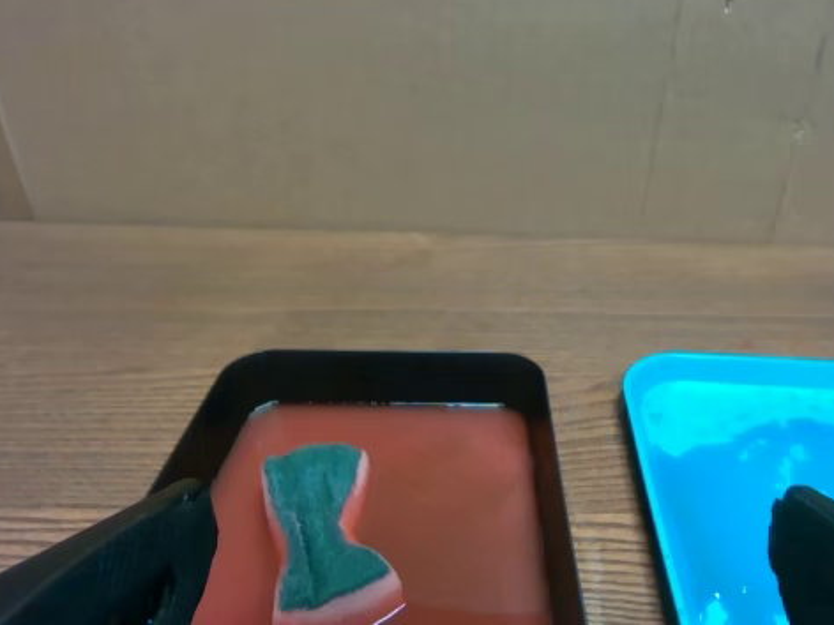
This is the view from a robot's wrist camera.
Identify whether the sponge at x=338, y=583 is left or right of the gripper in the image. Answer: left
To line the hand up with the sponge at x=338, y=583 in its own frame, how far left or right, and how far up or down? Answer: left 6.2 centimetres, down 12.8 centimetres
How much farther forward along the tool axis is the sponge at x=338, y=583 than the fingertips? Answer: ~8.6 centimetres
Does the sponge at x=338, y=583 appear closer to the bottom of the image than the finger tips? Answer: yes
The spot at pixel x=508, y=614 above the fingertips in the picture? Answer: no
